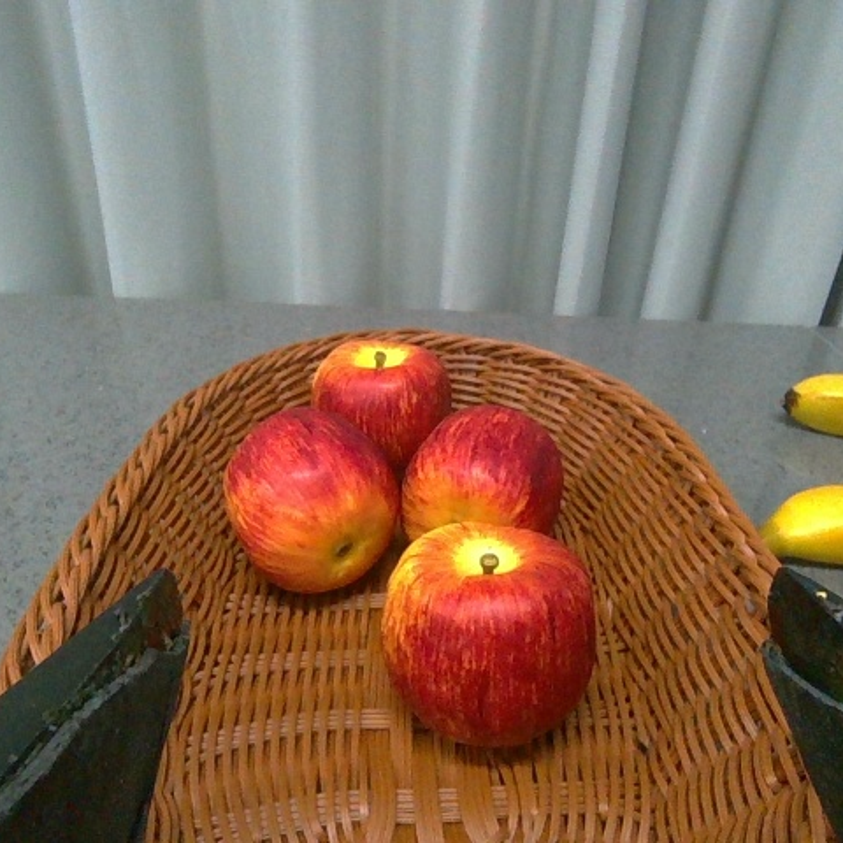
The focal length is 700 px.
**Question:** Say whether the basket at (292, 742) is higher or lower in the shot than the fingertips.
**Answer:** The basket at (292, 742) is lower in the shot.

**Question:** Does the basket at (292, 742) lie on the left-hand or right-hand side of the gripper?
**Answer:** left

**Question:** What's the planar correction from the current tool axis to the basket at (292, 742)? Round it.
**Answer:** Move 5 centimeters left and 14 centimeters down.

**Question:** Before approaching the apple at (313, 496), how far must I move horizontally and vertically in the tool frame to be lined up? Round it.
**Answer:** Move the gripper 4 centimeters left and 9 centimeters down.

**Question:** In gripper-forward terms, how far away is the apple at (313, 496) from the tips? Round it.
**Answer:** Roughly 14 centimeters ahead of the tips.

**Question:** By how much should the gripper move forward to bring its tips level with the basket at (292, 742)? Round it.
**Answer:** 7 centimeters from the fingertips.

